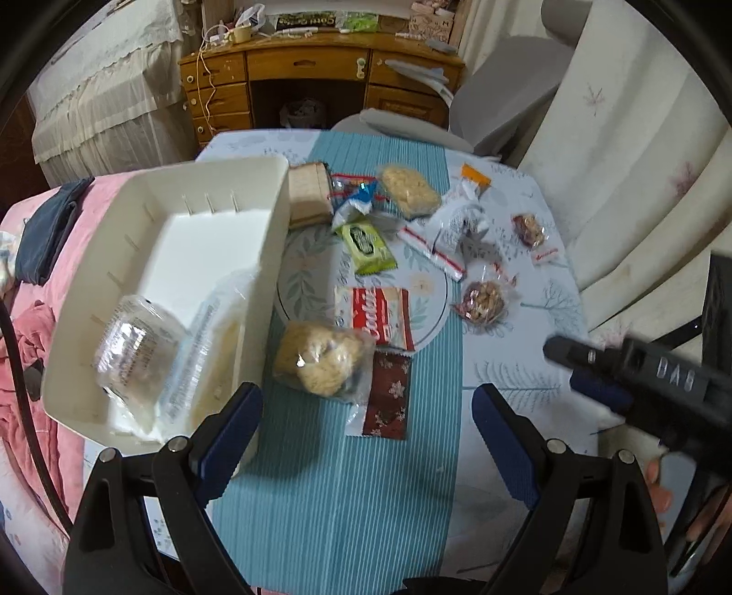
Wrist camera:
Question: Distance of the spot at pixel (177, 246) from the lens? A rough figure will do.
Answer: around 31 centimetres

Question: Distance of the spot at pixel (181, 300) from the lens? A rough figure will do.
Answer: around 28 centimetres

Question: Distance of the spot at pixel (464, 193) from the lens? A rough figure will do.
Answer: around 31 centimetres

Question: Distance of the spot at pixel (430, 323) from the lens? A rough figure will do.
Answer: around 30 centimetres

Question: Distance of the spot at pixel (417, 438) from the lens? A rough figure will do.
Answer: around 25 centimetres

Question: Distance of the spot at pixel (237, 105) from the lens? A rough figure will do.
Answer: around 90 centimetres

